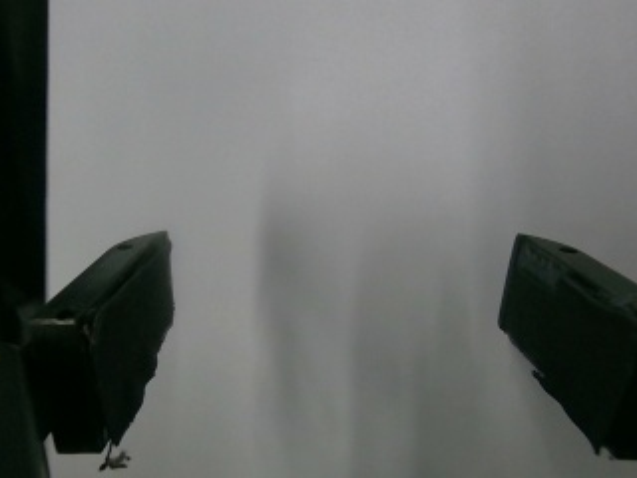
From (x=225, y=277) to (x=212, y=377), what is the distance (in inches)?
1.25

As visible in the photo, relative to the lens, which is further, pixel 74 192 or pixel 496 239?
pixel 74 192

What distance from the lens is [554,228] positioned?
4.83 inches

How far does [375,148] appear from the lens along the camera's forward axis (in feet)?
0.433

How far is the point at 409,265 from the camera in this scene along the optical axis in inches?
5.05

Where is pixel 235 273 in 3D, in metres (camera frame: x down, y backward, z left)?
(0.011, -0.136, 0.026)

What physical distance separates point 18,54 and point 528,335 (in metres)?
0.189

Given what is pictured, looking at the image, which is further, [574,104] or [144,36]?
[144,36]

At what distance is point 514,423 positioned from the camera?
0.121 metres

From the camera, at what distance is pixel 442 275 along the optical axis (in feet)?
0.415

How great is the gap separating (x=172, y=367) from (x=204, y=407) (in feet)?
0.054

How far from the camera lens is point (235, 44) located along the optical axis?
14.1 cm

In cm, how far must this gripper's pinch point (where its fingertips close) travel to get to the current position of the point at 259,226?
3.3

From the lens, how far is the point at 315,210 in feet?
0.438

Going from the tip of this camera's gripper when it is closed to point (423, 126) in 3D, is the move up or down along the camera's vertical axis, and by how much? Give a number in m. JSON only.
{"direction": "up", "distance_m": 0.040}

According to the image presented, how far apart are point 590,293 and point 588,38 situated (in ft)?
0.301

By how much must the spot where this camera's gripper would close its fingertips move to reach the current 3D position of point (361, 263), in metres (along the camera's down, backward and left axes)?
(0.001, -0.018, -0.010)

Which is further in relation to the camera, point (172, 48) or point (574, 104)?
point (172, 48)

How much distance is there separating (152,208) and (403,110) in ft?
0.284

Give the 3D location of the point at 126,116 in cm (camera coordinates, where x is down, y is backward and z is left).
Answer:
(-4.2, -14.6, 6.7)

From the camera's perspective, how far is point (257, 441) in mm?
132

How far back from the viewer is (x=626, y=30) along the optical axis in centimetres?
12.3

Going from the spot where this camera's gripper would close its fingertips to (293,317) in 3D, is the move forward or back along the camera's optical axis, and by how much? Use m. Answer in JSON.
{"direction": "forward", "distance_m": 0.020}

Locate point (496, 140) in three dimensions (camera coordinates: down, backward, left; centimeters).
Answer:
(-2.8, -12.7, -5.1)

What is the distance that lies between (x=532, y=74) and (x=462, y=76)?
1.9 cm
